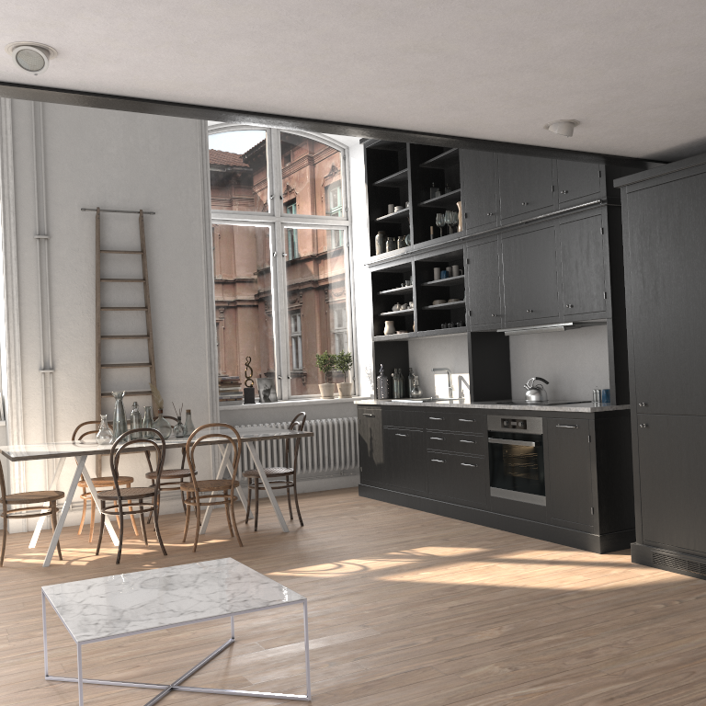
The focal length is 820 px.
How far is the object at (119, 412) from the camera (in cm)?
637.7
